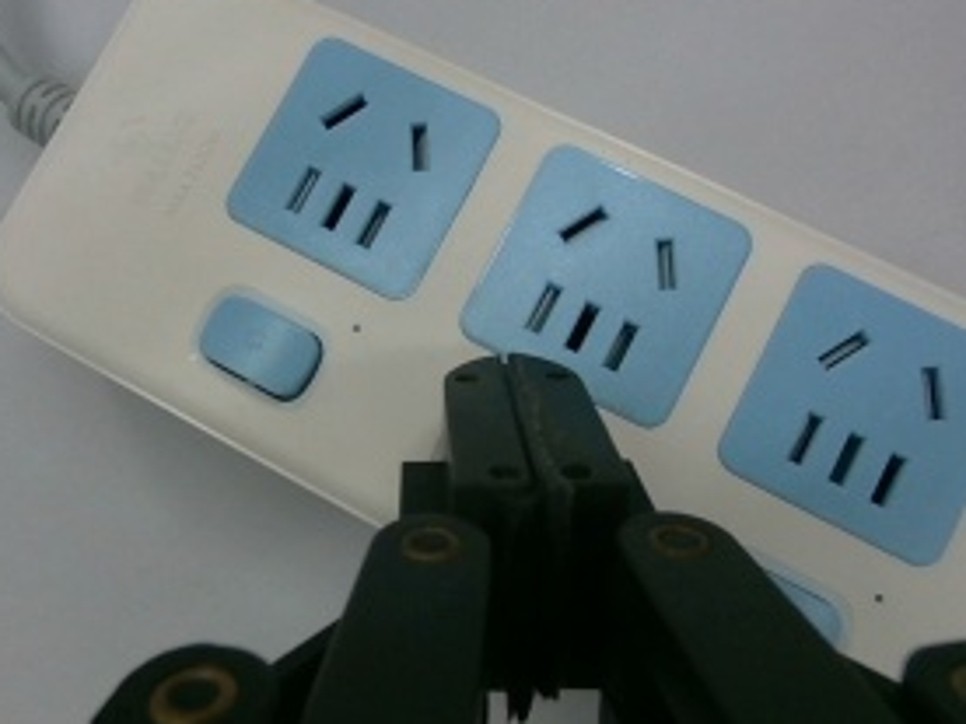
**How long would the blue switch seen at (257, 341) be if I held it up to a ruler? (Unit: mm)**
19 millimetres

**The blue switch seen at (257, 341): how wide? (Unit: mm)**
11 millimetres

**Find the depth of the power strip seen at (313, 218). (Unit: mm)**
119 millimetres

